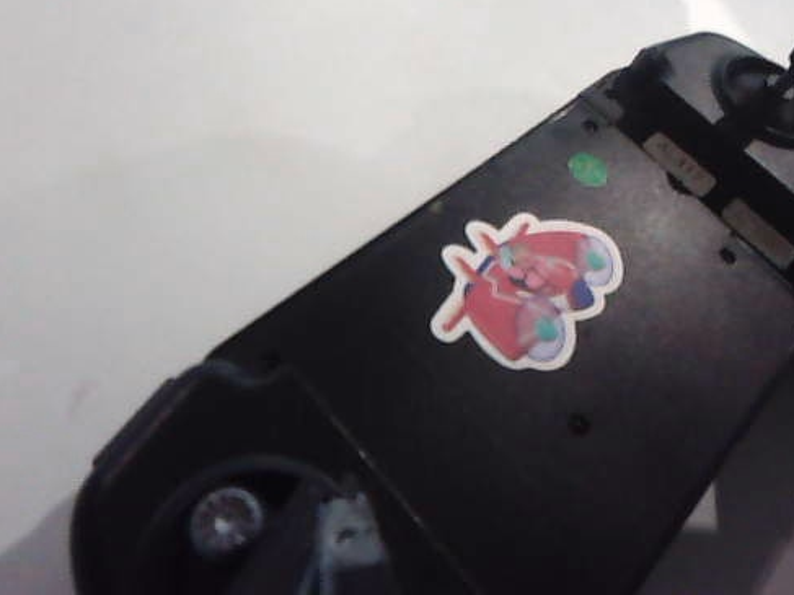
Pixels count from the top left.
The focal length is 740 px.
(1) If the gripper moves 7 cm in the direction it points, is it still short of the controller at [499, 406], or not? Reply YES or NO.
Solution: NO
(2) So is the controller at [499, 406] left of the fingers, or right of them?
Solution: right
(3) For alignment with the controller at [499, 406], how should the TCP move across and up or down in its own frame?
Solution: right: 2.8 cm, down: 2.2 cm
